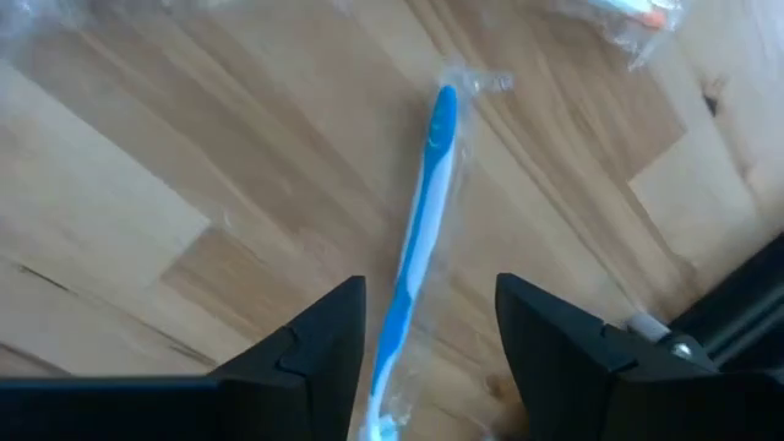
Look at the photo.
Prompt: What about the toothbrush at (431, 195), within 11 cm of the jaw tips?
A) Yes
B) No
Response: A)

